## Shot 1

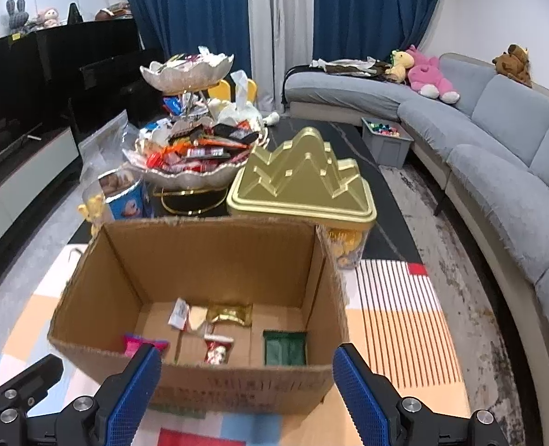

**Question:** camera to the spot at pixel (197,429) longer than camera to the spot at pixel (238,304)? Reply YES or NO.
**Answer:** NO

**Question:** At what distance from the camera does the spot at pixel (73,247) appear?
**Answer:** About 18.0 in

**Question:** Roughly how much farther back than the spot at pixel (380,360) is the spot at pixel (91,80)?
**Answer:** About 37.0 in

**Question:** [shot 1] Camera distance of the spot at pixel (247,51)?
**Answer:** About 85.3 in

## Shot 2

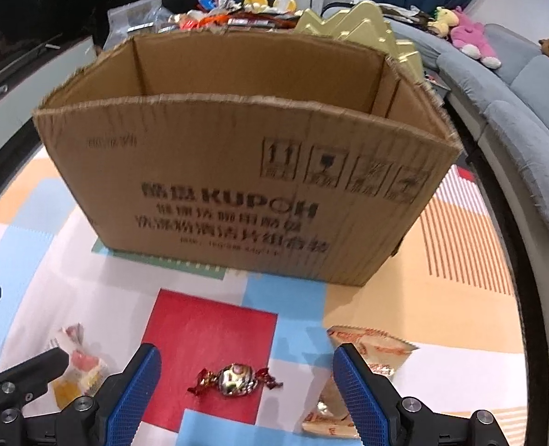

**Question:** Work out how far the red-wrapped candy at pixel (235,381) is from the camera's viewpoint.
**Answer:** About 6.2 in

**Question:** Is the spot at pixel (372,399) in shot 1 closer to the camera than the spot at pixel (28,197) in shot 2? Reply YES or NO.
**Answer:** YES

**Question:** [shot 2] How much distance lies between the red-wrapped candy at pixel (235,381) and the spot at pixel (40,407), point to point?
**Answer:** About 6.7 in

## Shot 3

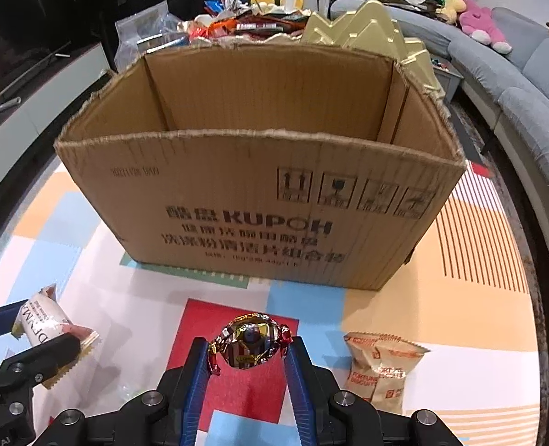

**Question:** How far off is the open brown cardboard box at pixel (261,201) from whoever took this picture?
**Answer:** About 6.1 in

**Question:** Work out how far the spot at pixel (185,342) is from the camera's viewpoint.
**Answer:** About 8.1 in

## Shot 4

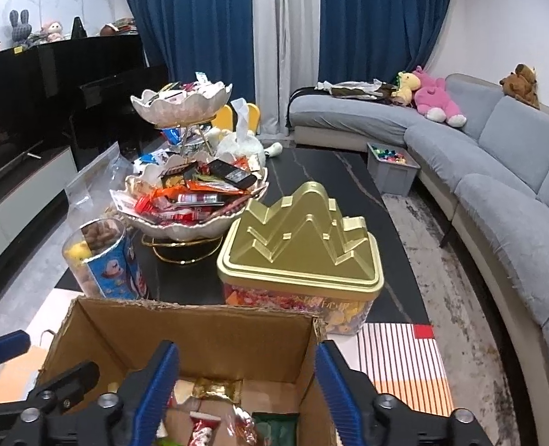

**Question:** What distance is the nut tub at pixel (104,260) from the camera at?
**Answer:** About 11.8 in

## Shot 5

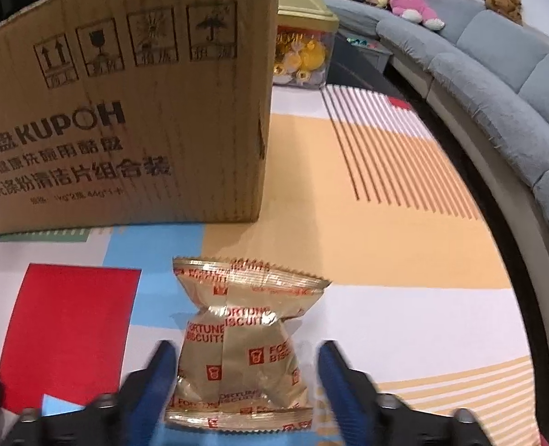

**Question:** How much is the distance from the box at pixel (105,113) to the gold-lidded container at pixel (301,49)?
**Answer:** About 10.4 in

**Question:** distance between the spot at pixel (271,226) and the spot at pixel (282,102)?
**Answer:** About 7.1 in

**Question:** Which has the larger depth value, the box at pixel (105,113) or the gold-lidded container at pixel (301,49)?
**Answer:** The gold-lidded container

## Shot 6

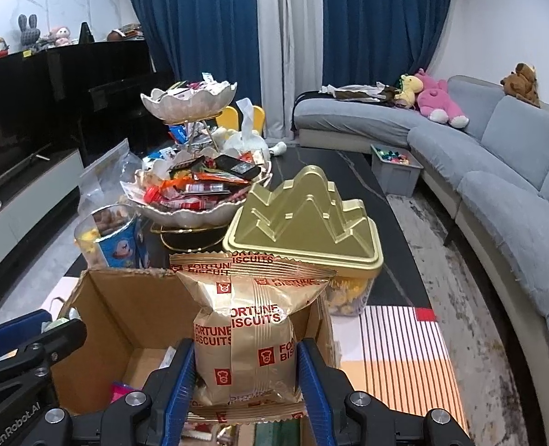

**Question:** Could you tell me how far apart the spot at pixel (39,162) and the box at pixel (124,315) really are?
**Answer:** About 65.4 in

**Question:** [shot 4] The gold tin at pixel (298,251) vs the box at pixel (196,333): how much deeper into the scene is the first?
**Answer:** About 3.2 in

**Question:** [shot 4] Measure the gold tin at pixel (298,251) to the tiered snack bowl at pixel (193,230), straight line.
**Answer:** About 6.7 in

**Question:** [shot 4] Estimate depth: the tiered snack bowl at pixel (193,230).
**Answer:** About 16.0 in

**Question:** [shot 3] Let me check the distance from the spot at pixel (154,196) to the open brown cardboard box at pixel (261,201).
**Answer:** About 2.6 in

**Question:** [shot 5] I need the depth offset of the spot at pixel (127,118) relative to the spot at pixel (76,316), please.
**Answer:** About -0.9 in

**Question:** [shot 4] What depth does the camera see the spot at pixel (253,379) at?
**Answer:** About 11.7 in

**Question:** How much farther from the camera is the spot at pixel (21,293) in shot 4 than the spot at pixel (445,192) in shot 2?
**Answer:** 21.5 in

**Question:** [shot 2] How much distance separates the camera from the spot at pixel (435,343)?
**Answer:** About 8.0 in

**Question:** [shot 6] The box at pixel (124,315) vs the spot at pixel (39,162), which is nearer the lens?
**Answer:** The box at pixel (124,315)

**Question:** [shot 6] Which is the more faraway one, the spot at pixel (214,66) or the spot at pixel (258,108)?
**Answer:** The spot at pixel (214,66)

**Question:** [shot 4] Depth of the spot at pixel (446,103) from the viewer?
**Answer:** About 68.6 in

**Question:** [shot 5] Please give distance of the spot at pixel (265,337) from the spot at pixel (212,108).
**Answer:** About 3.7 in

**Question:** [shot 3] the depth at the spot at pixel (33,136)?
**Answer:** About 35.9 in

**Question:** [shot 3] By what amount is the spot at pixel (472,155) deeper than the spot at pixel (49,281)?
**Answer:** About 5.6 in

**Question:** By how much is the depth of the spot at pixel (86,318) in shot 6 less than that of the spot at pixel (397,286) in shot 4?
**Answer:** 9.2 in

